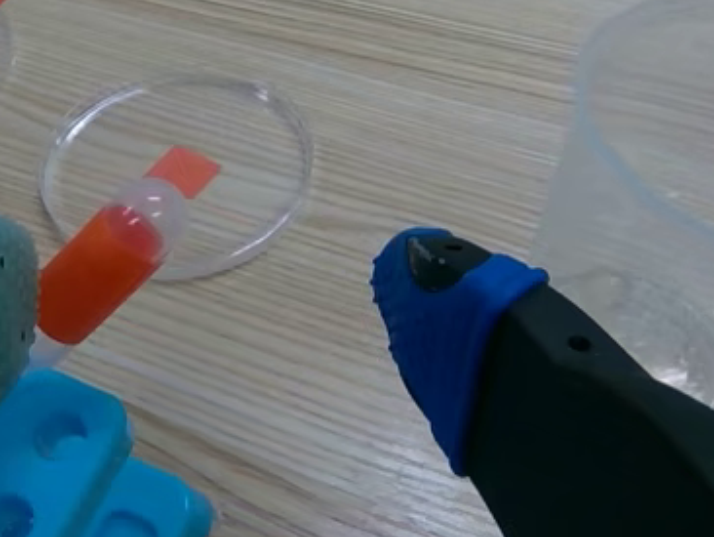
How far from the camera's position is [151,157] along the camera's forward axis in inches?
10.25

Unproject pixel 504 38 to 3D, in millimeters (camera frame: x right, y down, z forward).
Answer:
(58, -91, 304)

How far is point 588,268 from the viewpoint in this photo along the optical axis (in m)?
0.172

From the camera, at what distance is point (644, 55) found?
0.169 metres

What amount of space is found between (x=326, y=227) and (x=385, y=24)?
0.107 meters

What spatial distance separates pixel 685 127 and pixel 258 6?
0.186 meters

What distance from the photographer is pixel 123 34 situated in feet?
0.981

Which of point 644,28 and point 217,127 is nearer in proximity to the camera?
point 644,28

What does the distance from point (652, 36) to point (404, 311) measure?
0.094 metres

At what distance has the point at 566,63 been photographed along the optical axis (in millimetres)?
297

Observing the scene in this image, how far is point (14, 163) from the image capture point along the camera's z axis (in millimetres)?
256

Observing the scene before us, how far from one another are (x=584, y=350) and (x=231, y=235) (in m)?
0.161

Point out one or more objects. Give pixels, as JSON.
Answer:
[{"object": "bulb", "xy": [98, 272]}]

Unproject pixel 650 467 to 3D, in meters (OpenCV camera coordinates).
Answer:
(0.029, 0.020, 0.079)

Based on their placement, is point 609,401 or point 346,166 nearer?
point 609,401

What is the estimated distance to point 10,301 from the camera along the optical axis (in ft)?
0.396

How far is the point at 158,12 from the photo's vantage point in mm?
308

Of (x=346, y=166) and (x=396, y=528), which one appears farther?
(x=346, y=166)
